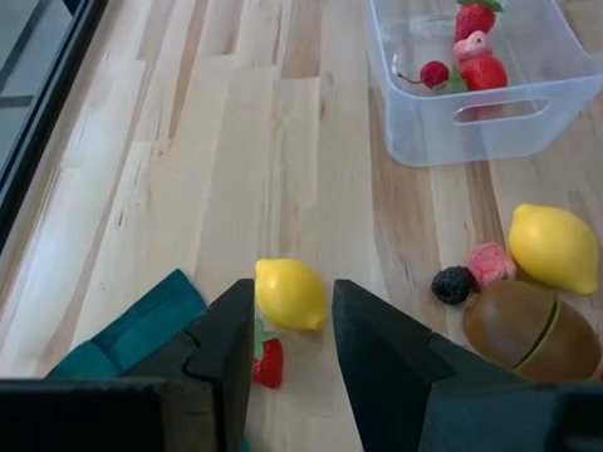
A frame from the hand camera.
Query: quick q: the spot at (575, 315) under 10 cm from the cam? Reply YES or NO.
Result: NO
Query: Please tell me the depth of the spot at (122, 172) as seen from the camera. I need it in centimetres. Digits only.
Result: 36.2
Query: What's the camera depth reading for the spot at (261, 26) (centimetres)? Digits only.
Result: 43.7
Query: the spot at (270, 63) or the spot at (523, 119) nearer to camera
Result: spot at (523, 119)
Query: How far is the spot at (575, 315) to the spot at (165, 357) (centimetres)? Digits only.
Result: 24.2
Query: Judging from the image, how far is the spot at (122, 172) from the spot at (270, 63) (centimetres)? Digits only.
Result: 18.2
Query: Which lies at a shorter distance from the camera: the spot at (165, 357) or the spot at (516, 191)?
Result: spot at (165, 357)
